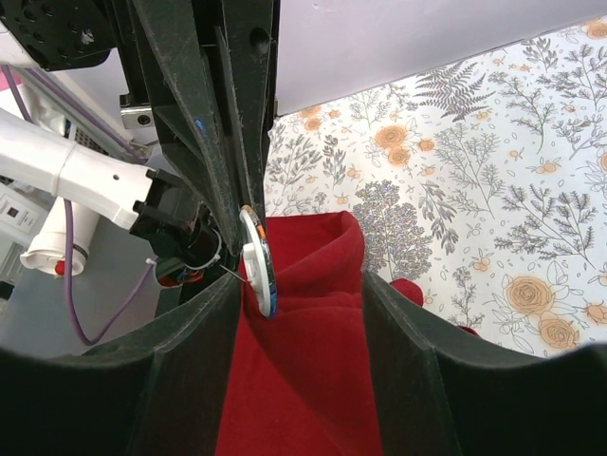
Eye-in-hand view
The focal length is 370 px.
The depth of the spot at 321,140 is 23.1 in.
For the spot at 39,85 versus the spot at 541,344, the deeper object is the spot at 39,85.
The scene depth at the spot at 568,298 is 13.5 in.
The range from the camera to the spot at 364,118 is 22.6 in.
The distance from the camera to the spot at 488,327 is 14.0 in.
